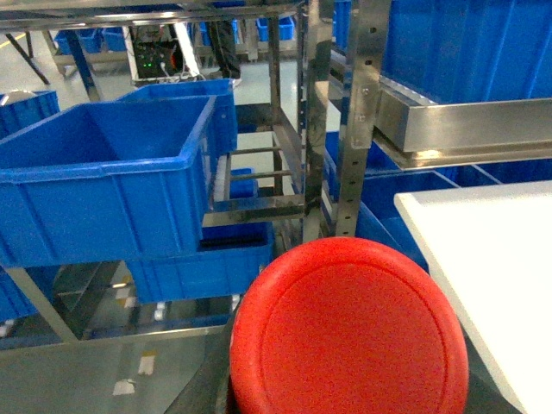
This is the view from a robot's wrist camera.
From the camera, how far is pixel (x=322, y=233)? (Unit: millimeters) 852 mm.
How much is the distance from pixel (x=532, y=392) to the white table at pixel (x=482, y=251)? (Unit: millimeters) 212 mm.
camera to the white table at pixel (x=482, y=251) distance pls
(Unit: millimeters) 518 mm.
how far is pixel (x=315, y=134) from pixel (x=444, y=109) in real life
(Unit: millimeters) 220 mm.
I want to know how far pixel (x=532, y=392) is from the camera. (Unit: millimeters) 353 mm.
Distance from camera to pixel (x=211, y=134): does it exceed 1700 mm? Nope.
